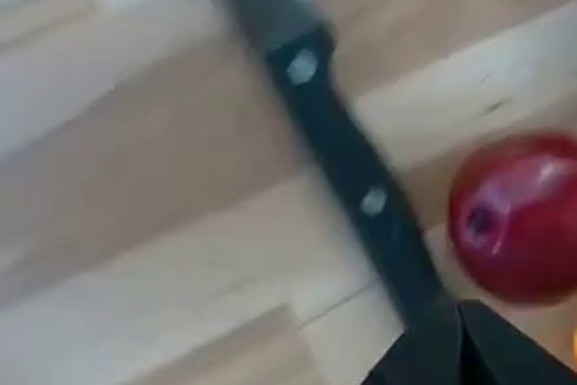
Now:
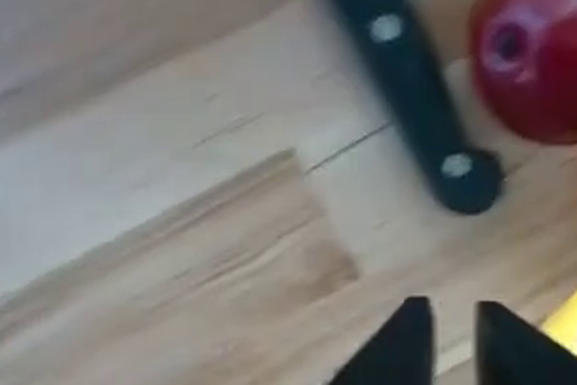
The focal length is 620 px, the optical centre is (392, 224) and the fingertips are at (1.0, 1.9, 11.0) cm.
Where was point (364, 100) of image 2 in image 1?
[353, 262]
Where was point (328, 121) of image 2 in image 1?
[321, 280]
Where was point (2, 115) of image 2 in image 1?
[24, 276]
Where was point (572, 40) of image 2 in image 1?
[535, 219]
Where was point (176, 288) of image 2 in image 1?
out of view
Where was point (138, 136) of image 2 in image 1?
[145, 294]
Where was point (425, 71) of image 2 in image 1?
[408, 236]
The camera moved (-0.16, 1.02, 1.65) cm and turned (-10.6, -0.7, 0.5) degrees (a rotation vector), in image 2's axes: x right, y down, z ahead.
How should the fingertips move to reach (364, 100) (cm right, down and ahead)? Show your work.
Match in image 1: (353, 262)
Lens distortion: small
Without the rotation = (353, 262) rotated by (10.6, 0.7, -0.5) degrees = (360, 147)
Parallax in y = 147 − 100 = 47 px
Pixels from centre = 147 − 224 = -77 px
Depth = (focal length × move down − pixels from centre × move ahead) ÷ parallax = (620 × 1.02 − (-77) × 1.65) ÷ 47 = (632.4 − (-127.05)) ÷ 47 = 759.45 ÷ 47 = 16.2 cm
Right of the camera = (x − centre x) × depth ÷ focal length = (364 − 392) × 16.2 ÷ 620 = -0.7 cm
Down from the camera = (y − centre y) × depth ÷ focal length = (100 − 224) × 16.2 ÷ 620 = -3.2 cm
Offset = (right, down, depth) − fingertips = (-0.7, -3.2, 16.2) − (1.0, 1.9, 11.0) = (-1.7, -5.1, 5.2) cm
Is that point where the fingertips would close? no
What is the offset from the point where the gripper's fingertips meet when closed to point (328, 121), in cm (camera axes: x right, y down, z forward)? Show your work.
Match in image 1: (321, 280)
Lens distortion: small
Without the rotation = (321, 280) rotated by (10.6, 0.7, -0.5) degrees = (329, 166)
Parallax in y = 166 − 121 = 45 px
Pixels from centre = 166 − 224 = -58 px
Depth = (focal length × move down − pixels from centre × move ahead) ÷ parallax = (620 × 1.02 − (-58) × 1.65) ÷ 45 = (632.4 − (-95.7)) ÷ 45 = 728.1 ÷ 45 = 16.2 cm
Right of the camera = (x − centre x) × depth ÷ focal length = (328 − 392) × 16.2 ÷ 620 = -1.7 cm
Down from the camera = (y − centre y) × depth ÷ focal length = (121 − 224) × 16.2 ÷ 620 = -2.7 cm
Offset = (right, down, depth) − fingertips = (-1.7, -2.7, 16.2) − (1.0, 1.9, 11.0) = (-2.7, -4.6, 5.2) cm
Is that point where the fingertips would close? no
